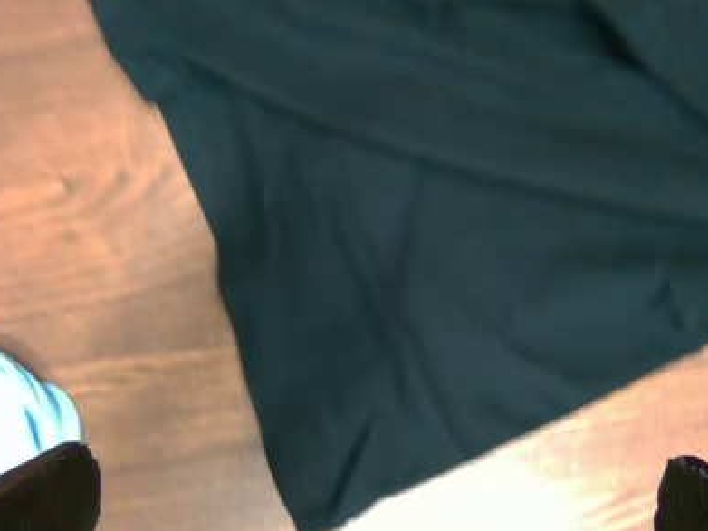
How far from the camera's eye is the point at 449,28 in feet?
1.27

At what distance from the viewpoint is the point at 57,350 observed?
1.301 feet

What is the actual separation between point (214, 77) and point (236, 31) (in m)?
0.03

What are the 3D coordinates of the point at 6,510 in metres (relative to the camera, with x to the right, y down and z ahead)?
(-0.043, 0.031, 0.075)

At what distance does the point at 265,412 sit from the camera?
1.319 ft

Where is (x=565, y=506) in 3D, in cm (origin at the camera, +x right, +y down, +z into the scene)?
(15.4, 17.5, 41.6)

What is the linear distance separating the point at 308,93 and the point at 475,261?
0.16 metres

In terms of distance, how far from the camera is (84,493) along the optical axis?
94mm

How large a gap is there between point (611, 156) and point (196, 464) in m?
0.35

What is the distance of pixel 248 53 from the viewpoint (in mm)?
376

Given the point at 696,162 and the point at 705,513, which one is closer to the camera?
the point at 705,513

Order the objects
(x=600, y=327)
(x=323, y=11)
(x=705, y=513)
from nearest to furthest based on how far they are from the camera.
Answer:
(x=705, y=513), (x=323, y=11), (x=600, y=327)

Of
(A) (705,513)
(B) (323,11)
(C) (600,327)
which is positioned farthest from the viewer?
(C) (600,327)

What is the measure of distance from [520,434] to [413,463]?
7.9cm

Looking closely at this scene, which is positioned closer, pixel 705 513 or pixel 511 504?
pixel 705 513

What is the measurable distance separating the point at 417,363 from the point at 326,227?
0.11m

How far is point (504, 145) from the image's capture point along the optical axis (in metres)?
0.39

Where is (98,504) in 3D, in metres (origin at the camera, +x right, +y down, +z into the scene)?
(-0.042, 0.039, 0.098)

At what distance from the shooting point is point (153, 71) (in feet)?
1.24

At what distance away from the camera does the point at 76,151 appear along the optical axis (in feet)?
1.29

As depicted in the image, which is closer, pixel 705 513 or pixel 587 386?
pixel 705 513

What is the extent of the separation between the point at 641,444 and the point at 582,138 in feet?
0.74

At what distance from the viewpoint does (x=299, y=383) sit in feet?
1.32
